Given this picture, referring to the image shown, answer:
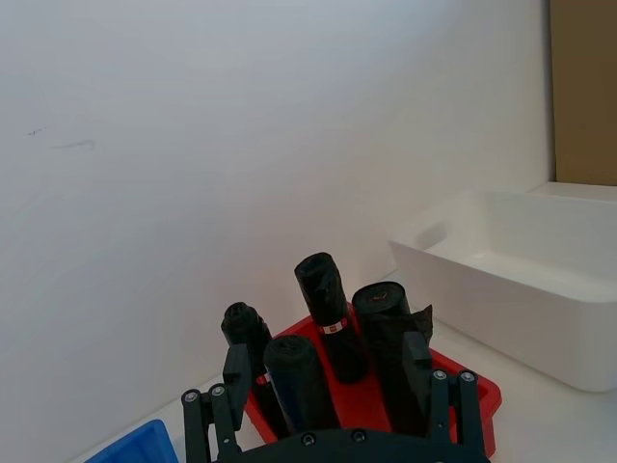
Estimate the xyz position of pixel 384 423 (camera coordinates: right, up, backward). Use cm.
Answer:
(7.7, -20.7, -39.4)

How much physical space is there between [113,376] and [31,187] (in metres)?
0.246

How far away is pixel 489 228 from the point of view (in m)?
0.603

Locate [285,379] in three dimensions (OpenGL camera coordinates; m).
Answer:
(-0.017, -0.111, -0.273)

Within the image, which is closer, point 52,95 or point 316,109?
point 52,95

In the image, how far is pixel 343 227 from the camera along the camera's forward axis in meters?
0.604

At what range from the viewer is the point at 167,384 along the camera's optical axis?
0.508 m

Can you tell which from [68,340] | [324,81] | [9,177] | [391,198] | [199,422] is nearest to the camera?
[199,422]

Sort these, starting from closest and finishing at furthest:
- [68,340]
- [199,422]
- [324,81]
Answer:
[199,422], [68,340], [324,81]

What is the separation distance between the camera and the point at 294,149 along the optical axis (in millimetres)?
540

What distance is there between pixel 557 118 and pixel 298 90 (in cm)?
59.7

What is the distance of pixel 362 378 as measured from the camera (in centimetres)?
44.5

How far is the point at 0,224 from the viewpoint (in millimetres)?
391

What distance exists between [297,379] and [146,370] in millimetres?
309

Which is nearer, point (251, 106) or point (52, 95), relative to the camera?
point (52, 95)

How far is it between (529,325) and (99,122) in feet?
1.640

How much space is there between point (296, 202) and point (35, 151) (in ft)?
1.037

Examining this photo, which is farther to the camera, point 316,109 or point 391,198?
point 391,198

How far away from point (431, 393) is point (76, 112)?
44.0 cm

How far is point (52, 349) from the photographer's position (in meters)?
0.434

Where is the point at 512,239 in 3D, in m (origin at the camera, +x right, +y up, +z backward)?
(0.308, -0.021, -0.574)

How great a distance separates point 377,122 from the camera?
600 millimetres

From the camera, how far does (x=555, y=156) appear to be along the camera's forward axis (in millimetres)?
823
